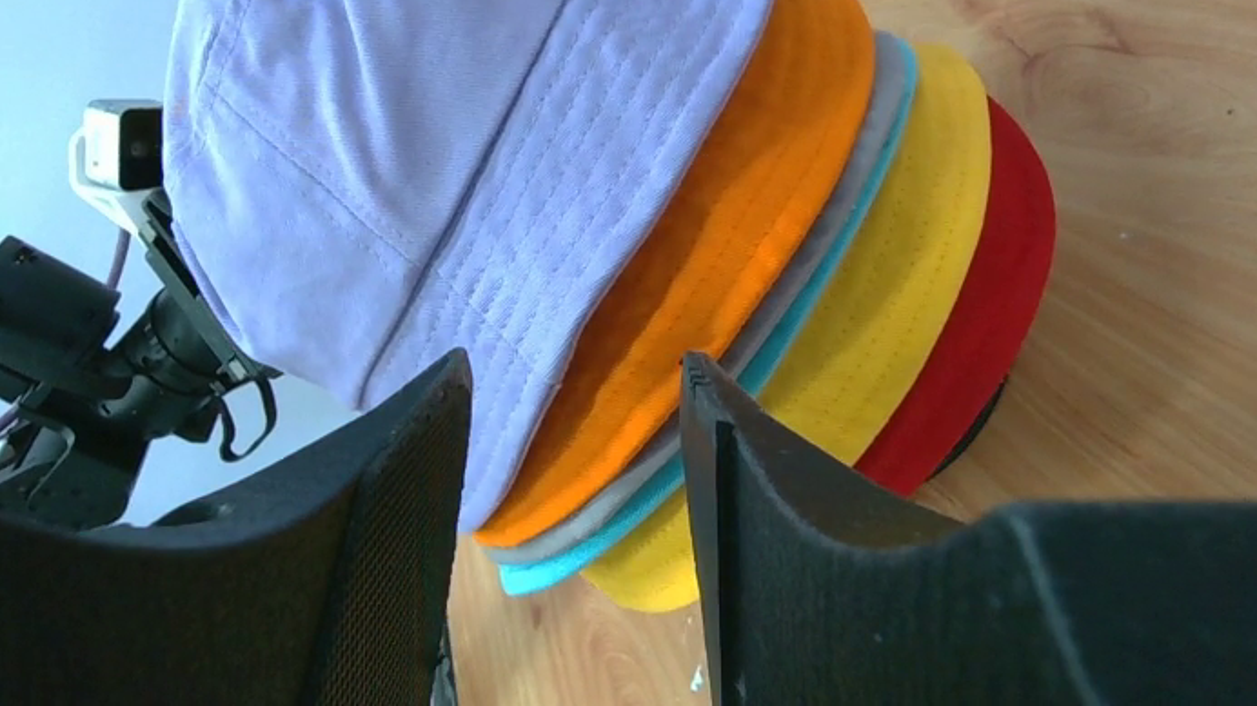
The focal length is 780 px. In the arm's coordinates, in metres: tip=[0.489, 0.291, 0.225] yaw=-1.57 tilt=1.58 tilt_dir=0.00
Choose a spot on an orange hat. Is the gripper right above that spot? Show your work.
Orange hat: pixel (694, 280)
Where the gripper would land: (1117, 590)
Error right in the picture ≈ 0.007 m (measured in the arm's xy plane; from this camera angle, the point appears left of the landing spot)
Error up in the picture ≈ 0.030 m
Picture right, in the arm's axes = (cos(yaw), sin(yaw)) = (cos(-1.57), sin(-1.57)) = (0.001, -1.000)
Picture up, in the arm's axes = (-sin(yaw), cos(yaw)) = (1.000, 0.001)
Move = error right · picture right + error up · picture up = 0.007 · (0.001, -1.000) + 0.030 · (1.000, 0.001) = (0.030, -0.007) m
Goal = tip + move = (0.489, 0.291) + (0.030, -0.007) = (0.519, 0.284) m
Distance to move = √(0.030² + (-0.007)²) = 0.031 m
Lined up (within 0.02 m)? 0.031 ≥ 0.02, so no
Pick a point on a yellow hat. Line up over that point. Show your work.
Yellow hat: pixel (851, 369)
Where the gripper would land: (1117, 590)
Error right in the picture ≈ 0.012 m (measured in the arm's xy plane; from this camera angle, the point appears left of the landing spot)
Error up in the picture ≈ 0.021 m
Picture right, in the arm's axes = (cos(yaw), sin(yaw)) = (cos(-1.57), sin(-1.57)) = (0.001, -1.000)
Picture up, in the arm's axes = (-sin(yaw), cos(yaw)) = (1.000, 0.001)
Move = error right · picture right + error up · picture up = 0.012 · (0.001, -1.000) + 0.021 · (1.000, 0.001) = (0.021, -0.012) m
Goal = tip + move = (0.489, 0.291) + (0.021, -0.012) = (0.510, 0.279) m
Distance to move = √(0.021² + (-0.012)²) = 0.024 m
Already lined up (within 0.02 m)? 0.024 ≥ 0.02, so no
